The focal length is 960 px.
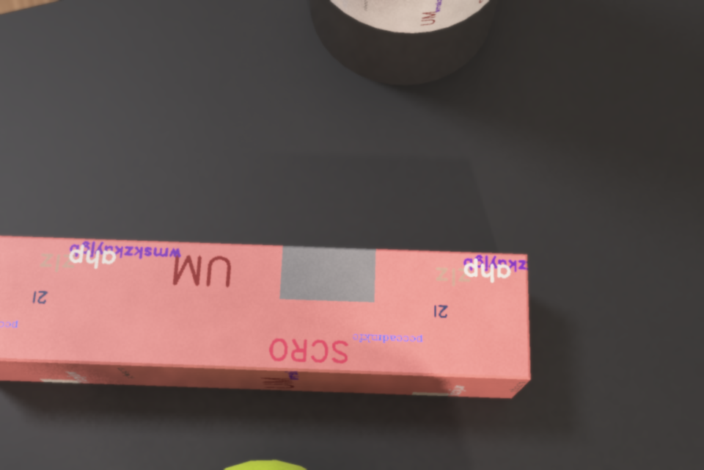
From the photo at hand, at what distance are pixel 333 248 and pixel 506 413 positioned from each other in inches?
3.45

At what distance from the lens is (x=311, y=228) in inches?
14.31

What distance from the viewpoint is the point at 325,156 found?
373 millimetres

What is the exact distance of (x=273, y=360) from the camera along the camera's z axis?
12.14 inches

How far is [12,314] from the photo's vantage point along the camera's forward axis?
0.312 metres

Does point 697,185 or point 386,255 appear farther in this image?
point 697,185

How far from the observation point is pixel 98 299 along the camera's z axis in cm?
31.4

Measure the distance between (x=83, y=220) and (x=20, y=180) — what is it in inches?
1.19

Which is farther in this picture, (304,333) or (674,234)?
(674,234)

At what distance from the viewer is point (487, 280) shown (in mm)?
318

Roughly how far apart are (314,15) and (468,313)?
141 mm

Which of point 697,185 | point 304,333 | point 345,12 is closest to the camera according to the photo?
point 304,333

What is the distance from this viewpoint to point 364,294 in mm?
316

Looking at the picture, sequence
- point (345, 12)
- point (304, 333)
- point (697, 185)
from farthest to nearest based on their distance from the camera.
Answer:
point (697, 185) → point (345, 12) → point (304, 333)

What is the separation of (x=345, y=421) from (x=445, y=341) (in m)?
0.054

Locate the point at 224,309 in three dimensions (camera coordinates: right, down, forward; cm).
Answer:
(-4.2, 2.4, 31.4)

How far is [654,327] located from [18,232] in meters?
0.240

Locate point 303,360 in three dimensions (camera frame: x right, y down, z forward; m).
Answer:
(-0.015, 0.040, 0.309)

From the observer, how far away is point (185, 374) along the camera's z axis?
31.9 cm

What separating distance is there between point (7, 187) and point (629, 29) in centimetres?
25.6

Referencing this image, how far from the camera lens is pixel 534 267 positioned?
359mm

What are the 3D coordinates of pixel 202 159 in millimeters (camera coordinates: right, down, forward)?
(-58, -29, 372)

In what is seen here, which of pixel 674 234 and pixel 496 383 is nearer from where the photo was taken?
pixel 496 383
